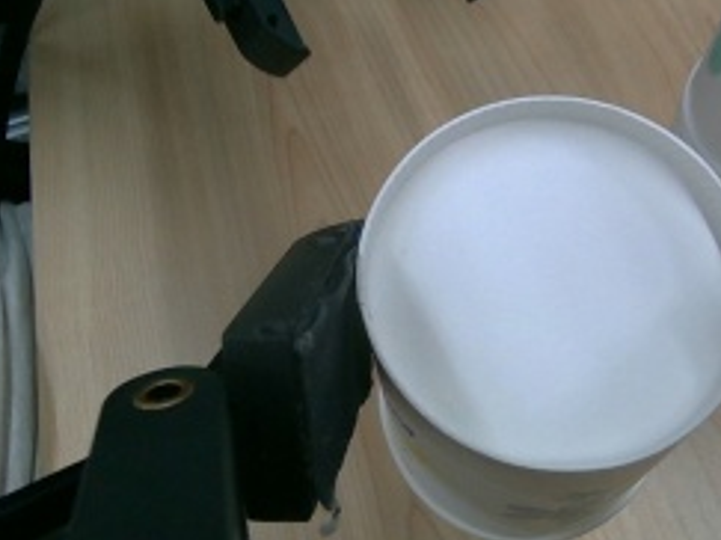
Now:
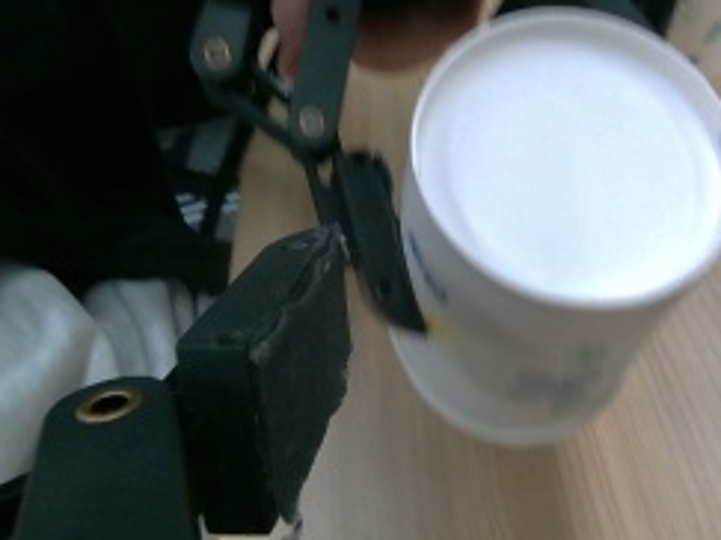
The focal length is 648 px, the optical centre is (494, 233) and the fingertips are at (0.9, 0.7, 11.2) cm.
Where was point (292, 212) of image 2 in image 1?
[98, 94]
